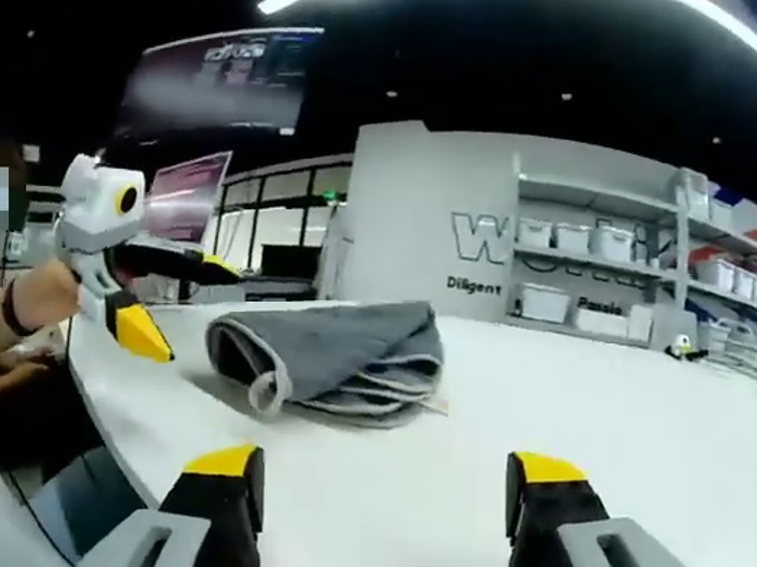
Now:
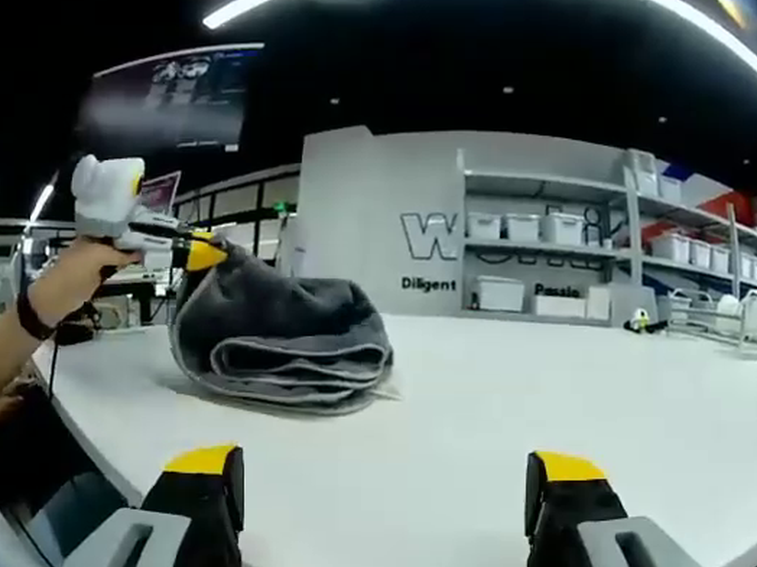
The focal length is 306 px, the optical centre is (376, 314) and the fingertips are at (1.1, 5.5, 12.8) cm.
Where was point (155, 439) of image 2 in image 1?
[176, 435]
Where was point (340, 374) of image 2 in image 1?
[391, 384]
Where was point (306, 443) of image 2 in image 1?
[343, 453]
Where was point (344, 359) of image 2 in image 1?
[397, 368]
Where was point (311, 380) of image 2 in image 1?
[359, 387]
